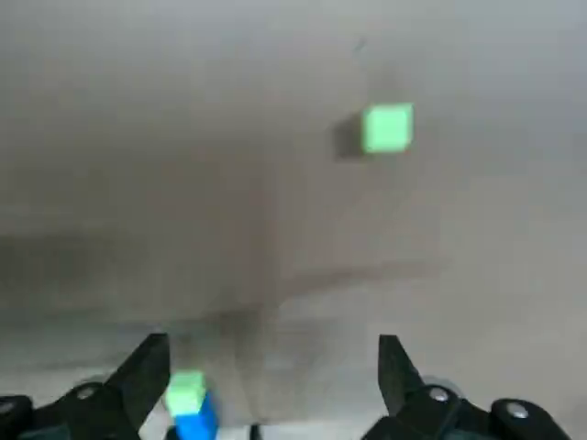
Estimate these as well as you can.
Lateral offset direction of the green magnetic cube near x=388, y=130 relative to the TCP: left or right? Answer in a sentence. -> From the hand's current position, the green magnetic cube near x=388, y=130 is to the right.
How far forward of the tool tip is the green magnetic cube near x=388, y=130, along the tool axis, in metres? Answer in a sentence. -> Only counting the approach direction, the green magnetic cube near x=388, y=130 is forward of the fingertip plane by 0.05m.
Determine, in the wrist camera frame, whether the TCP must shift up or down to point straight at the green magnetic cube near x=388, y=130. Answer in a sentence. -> To face the green magnetic cube near x=388, y=130 head-on, the arm should shift in its camera frame up.
